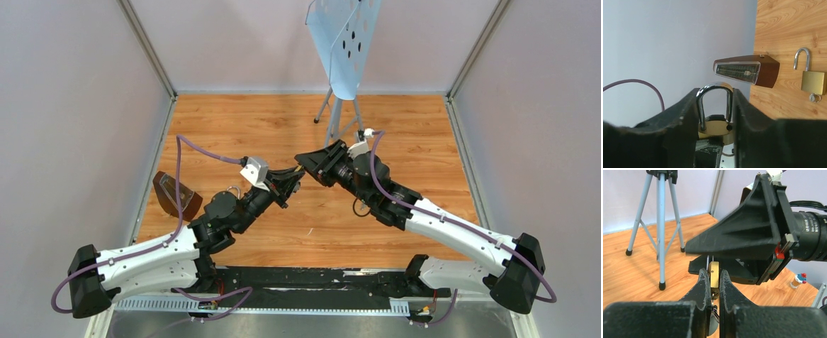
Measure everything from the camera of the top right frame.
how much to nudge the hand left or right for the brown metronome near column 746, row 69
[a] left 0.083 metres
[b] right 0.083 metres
[b] right 0.083 metres
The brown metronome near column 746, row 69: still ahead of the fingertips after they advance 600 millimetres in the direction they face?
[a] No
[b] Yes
[a] No
